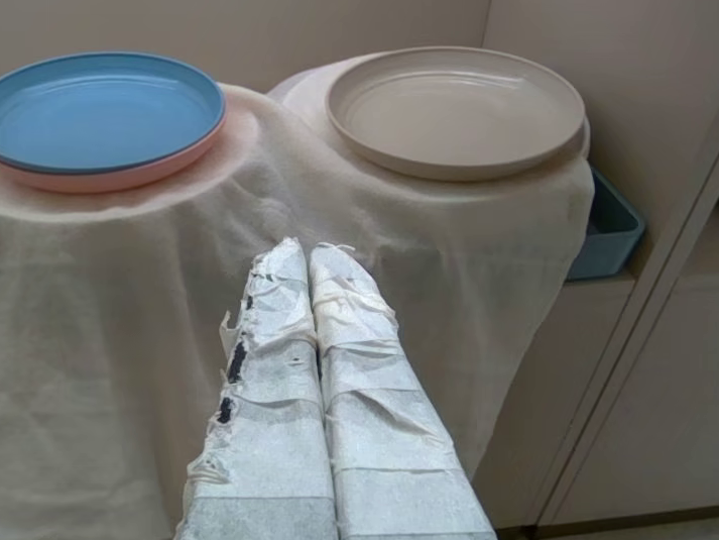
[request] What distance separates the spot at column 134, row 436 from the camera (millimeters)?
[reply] 454mm.
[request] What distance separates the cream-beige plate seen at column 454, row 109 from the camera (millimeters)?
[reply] 584mm.
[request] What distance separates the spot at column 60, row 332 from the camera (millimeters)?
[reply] 418mm.
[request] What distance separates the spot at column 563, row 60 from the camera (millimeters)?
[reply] 635mm.
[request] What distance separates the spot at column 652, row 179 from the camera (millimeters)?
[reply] 524mm.
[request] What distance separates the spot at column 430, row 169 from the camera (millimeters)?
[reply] 488mm.
